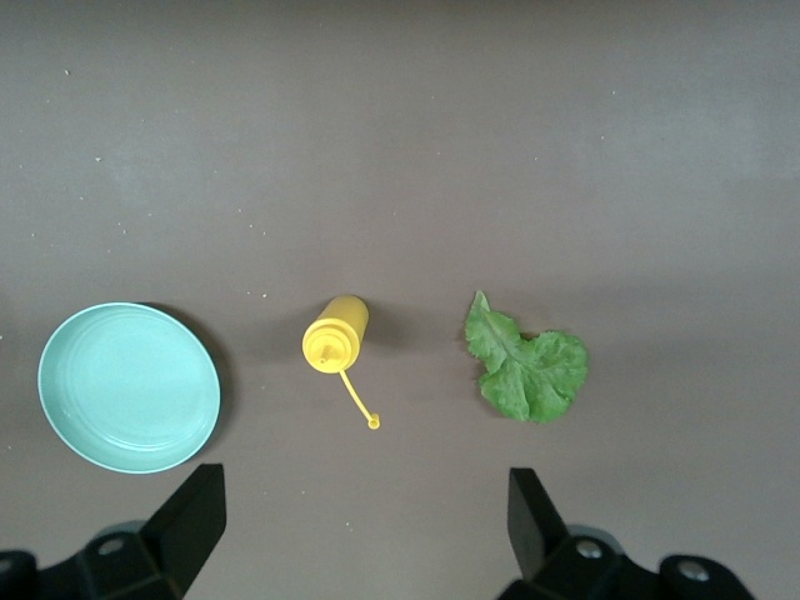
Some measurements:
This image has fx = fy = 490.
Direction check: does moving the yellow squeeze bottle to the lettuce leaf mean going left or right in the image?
right

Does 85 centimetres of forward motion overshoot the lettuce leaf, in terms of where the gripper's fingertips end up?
yes

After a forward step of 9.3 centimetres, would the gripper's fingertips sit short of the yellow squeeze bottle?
yes

